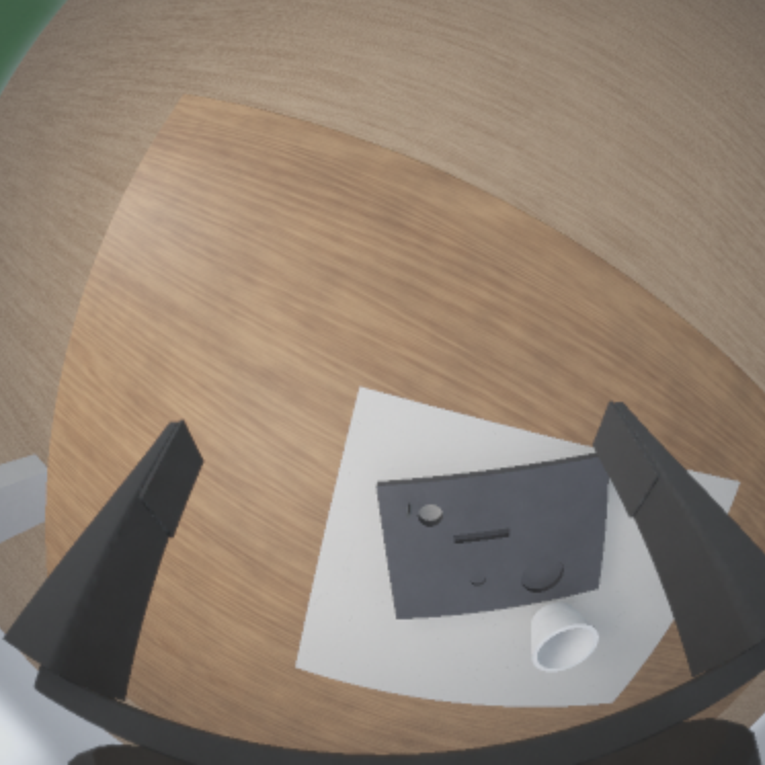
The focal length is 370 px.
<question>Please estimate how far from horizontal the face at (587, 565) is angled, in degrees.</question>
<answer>roughly 0 degrees</answer>
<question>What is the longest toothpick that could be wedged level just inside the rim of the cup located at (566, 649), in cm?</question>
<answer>roughly 6.1 cm</answer>
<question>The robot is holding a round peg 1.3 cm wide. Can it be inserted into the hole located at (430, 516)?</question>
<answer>yes</answer>
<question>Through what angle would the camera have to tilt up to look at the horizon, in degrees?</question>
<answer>roughly 82 degrees</answer>
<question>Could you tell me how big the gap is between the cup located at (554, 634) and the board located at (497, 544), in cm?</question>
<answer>roughly 1.2 cm</answer>
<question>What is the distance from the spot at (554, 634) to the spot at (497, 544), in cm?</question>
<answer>roughly 11.5 cm</answer>
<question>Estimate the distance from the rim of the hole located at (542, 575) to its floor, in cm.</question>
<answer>roughly 0.7 cm</answer>
